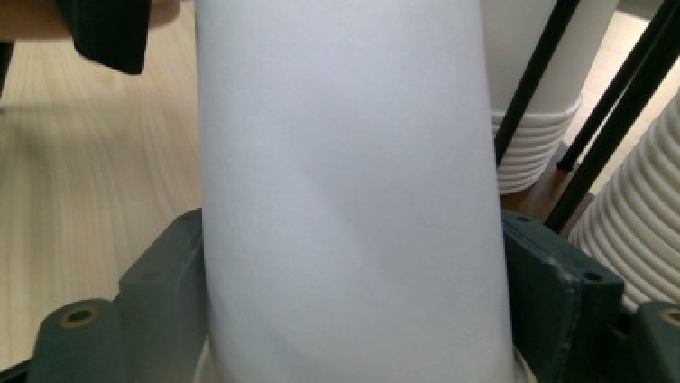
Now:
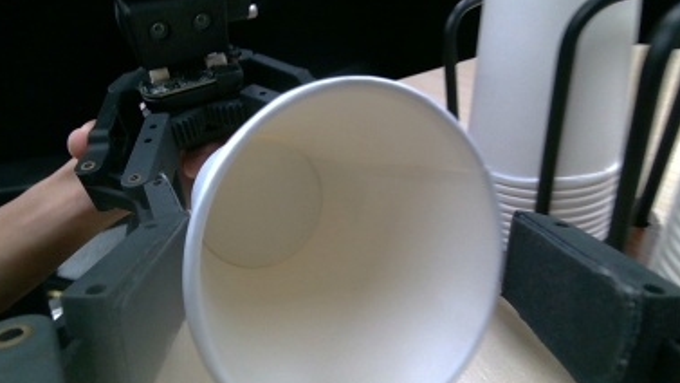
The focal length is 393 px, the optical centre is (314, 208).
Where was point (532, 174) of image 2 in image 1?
[505, 107]
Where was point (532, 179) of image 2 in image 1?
[501, 113]
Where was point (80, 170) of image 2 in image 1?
moved
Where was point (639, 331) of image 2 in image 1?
on the gripper
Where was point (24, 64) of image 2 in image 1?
out of view
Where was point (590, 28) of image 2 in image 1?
out of view
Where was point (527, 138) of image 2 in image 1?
[506, 64]
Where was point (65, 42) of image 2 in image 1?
out of view
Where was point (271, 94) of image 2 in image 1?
out of view
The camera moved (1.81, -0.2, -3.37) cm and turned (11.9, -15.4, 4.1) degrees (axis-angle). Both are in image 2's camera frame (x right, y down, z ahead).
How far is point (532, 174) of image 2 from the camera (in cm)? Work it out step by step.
Same point in image 1: (505, 107)
Lens distortion: small
Without the rotation = (505, 107) rotated by (-11.9, 15.4, -4.1) degrees = (641, 161)
Disparity in x = 641 - 532 = 109 px
Pixels from centre = 641 - 314 = 327 px
Depth = (focal length × move right - pixels from centre × move ahead) / disparity = (393 × 1.81 - 327 × (-3.37)) / 109 = (711.33 - (-1101.99)) / 109 = 1813.32 / 109 = 16.6 cm
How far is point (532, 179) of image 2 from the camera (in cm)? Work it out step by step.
Same point in image 1: (501, 113)
Lens distortion: small
Without the rotation = (501, 113) rotated by (-11.9, 15.4, -4.1) degrees = (637, 168)
Disparity in x = 637 - 532 = 105 px
Pixels from centre = 637 - 314 = 323 px
Depth = (focal length × move right - pixels from centre × move ahead) / disparity = (393 × 1.81 - 323 × (-3.37)) / 105 = (711.33 - (-1088.51)) / 105 = 1799.84 / 105 = 17.1 cm
